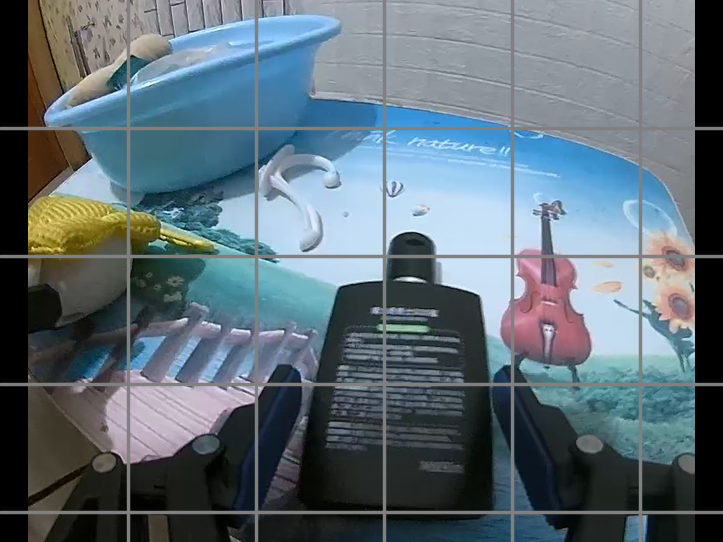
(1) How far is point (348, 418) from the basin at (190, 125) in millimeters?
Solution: approx. 192 millimeters
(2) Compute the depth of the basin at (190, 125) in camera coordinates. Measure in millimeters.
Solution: approx. 200 millimeters
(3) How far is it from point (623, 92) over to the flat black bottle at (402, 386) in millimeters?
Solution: approx. 748 millimeters
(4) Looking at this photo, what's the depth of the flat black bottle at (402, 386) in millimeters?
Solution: approx. 115 millimeters
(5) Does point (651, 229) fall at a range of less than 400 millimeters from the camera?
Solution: yes
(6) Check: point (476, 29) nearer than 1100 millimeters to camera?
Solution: yes
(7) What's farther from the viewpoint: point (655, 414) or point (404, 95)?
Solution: point (404, 95)
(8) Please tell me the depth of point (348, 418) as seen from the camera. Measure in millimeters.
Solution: approx. 110 millimeters
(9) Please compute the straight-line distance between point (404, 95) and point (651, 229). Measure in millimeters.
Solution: approx. 680 millimeters
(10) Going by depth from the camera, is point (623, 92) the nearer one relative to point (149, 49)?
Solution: no
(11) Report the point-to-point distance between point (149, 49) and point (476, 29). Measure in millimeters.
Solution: approx. 612 millimeters
